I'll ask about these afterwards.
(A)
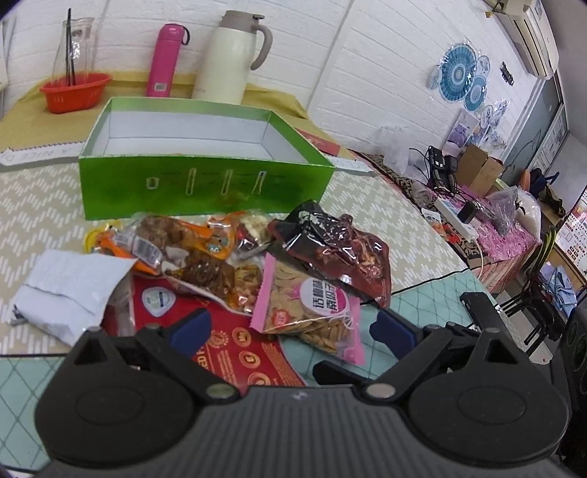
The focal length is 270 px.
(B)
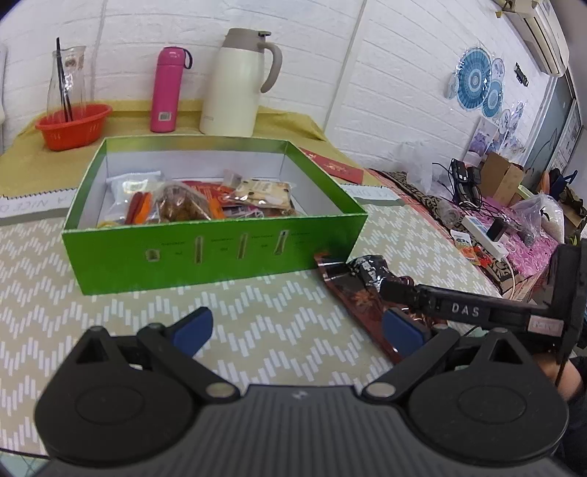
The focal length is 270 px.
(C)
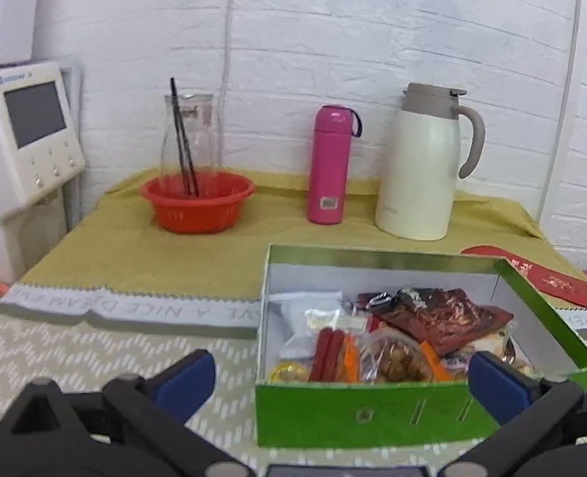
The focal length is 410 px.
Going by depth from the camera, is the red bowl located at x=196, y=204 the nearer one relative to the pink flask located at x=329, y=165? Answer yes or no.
Yes.
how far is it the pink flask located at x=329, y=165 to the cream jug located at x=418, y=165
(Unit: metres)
0.144
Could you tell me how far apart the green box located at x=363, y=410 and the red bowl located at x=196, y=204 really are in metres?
0.401
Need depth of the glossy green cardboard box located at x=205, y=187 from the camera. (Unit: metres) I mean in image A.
0.252
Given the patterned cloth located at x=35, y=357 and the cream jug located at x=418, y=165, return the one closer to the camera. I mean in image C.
patterned cloth
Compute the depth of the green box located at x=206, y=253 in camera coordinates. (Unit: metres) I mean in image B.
0.211
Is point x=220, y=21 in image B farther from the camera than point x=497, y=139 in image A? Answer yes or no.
No.
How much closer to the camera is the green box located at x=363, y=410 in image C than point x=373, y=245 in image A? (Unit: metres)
0.069
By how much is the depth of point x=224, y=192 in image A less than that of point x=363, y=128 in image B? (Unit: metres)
0.575
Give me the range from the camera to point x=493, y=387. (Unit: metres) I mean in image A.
0.050
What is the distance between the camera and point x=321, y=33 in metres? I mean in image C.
0.645
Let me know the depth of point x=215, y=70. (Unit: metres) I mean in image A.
0.516
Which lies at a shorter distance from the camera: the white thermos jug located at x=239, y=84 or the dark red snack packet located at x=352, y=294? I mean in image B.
dark red snack packet
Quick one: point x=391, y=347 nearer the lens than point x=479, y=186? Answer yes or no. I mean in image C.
Yes.
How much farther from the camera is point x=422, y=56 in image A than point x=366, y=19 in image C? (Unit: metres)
0.182
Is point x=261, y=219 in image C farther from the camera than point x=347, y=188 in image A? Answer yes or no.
Yes.
